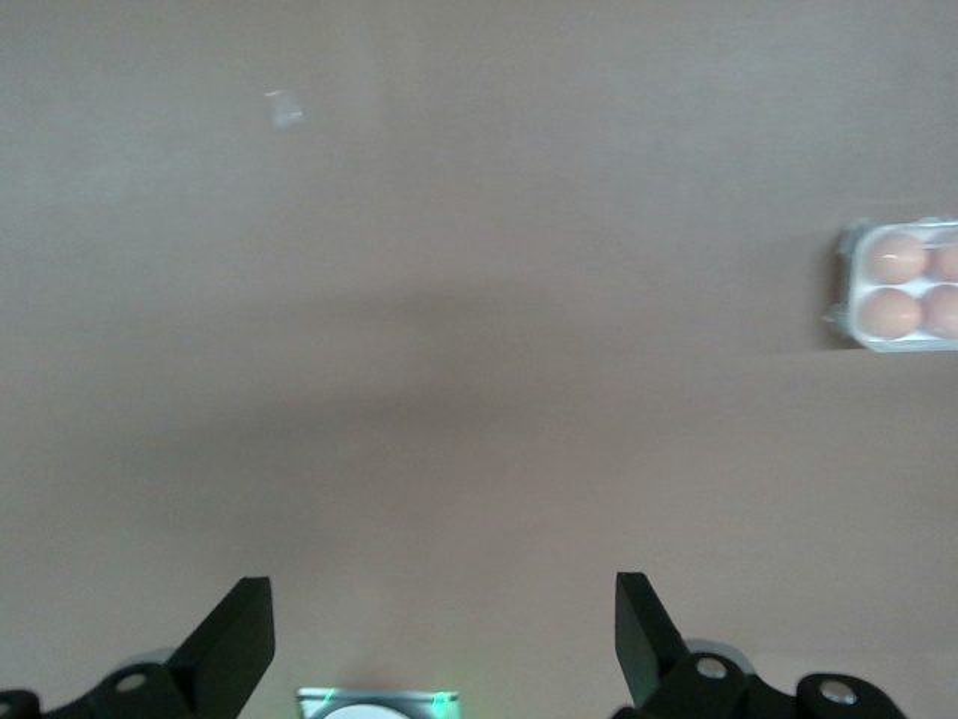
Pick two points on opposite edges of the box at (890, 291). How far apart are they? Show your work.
Physical size ~ 10.8 cm
Edge pixels: (890, 223), (890, 352)
Apparent size = 352 - 223 = 129 px
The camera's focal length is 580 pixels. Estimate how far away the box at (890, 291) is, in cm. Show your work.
Distance = focal length * physical size / apparent size = 580 * 10.8 / 129 = 48.6 cm
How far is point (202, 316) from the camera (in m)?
0.57
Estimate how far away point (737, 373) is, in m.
0.53
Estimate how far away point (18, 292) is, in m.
0.58
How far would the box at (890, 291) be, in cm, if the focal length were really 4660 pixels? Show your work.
Distance = focal length * physical size / apparent size = 4660 * 10.8 / 129 = 390.1 cm
